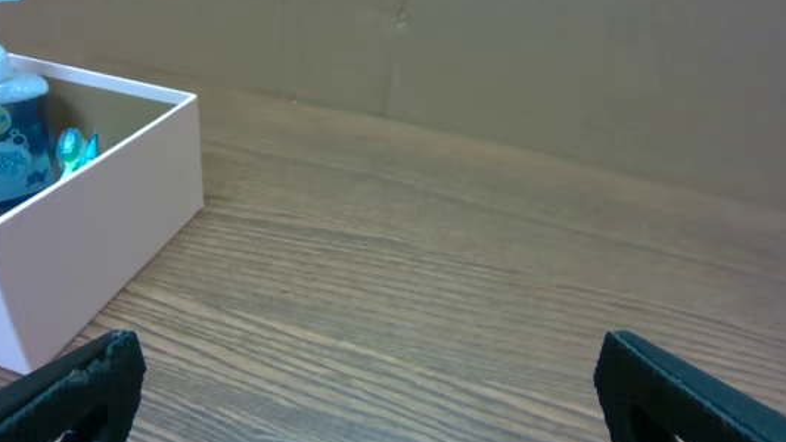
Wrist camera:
Is the soap box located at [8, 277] left or right of the gripper, and by how much? Roughly is fine. Say it as you would aloud. -> seventeen centimetres to the left
What advance is still needed to bring the fingertips level with the soap box? Roughly is fine. Say it as you would aloud. -> twelve centimetres
